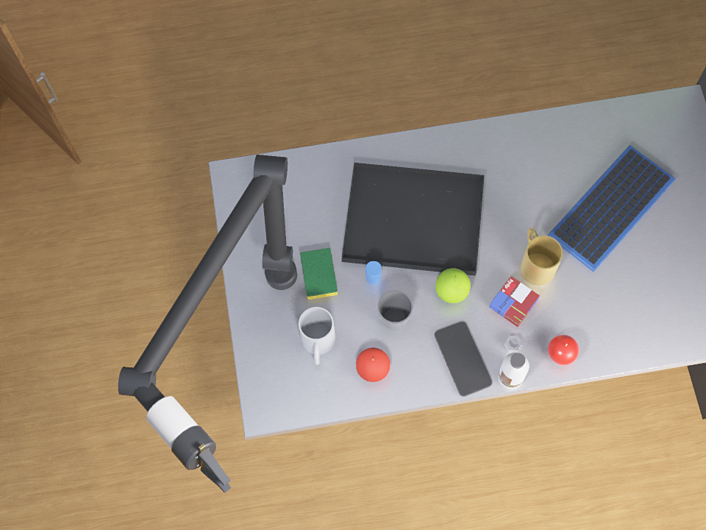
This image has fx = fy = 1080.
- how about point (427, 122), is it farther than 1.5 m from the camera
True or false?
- True.
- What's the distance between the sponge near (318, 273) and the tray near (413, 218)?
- About 0.26 m.
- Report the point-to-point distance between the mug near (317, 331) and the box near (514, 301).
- About 0.43 m.
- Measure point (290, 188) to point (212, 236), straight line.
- About 0.72 m.
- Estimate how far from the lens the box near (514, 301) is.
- About 2.35 m.
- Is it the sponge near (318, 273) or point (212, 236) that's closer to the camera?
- The sponge near (318, 273).
